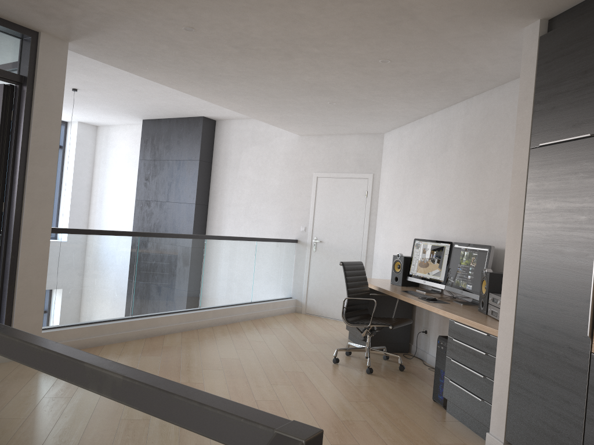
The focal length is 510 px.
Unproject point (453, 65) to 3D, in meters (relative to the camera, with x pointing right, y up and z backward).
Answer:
(1.26, 1.26, -4.12)

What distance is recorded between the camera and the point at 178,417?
85 centimetres

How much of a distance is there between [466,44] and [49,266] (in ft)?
12.7

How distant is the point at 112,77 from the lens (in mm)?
6642

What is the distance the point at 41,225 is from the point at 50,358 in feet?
12.1

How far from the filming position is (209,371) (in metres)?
4.38

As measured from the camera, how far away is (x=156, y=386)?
89 centimetres

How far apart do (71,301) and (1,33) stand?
233cm

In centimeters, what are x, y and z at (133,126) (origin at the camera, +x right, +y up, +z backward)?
(-320, 188, -1003)

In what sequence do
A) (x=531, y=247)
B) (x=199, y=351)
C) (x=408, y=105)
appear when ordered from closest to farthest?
(x=531, y=247), (x=199, y=351), (x=408, y=105)

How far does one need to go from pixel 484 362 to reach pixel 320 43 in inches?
101

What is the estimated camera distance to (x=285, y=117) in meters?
6.68

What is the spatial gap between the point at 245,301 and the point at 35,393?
5832 millimetres

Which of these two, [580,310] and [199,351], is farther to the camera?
[199,351]

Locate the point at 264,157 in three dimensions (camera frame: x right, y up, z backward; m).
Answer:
(-0.52, 1.04, -8.27)

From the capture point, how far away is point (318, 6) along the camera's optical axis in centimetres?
326

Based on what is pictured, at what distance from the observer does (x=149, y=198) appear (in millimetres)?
9205

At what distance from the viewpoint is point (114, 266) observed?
16.7 ft

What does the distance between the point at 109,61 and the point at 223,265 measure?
9.00 ft

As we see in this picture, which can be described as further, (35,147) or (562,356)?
(35,147)

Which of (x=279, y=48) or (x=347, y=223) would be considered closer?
(x=279, y=48)

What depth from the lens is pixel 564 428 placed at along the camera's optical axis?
2.67m

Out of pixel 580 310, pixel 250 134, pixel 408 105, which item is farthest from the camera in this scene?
pixel 250 134
